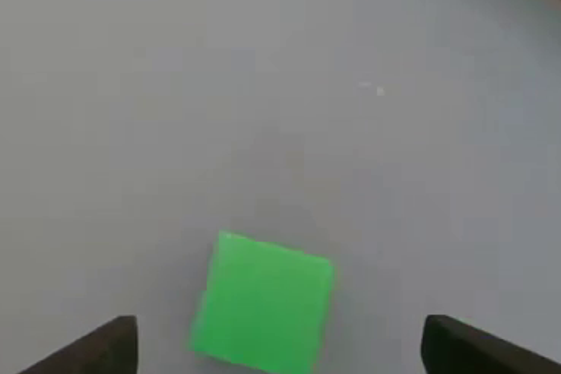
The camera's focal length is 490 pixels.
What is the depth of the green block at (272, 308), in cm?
9.7
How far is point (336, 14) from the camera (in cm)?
13.9
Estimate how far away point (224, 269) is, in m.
0.099
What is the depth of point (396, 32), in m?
0.139
